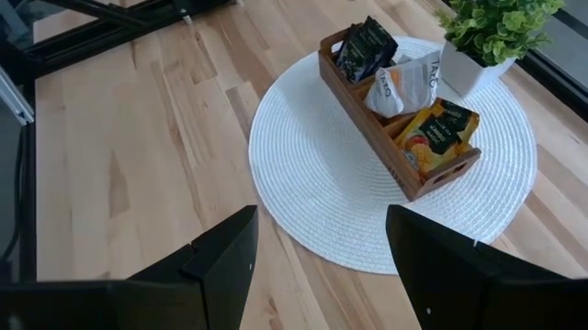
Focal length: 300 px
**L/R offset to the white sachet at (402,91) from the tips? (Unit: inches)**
4.6in to the right.

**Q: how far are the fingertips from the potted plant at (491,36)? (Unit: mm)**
333mm.

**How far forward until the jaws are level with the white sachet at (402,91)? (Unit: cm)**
28.6cm.

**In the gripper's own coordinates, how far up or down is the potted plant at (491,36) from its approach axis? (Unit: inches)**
3.0in up.

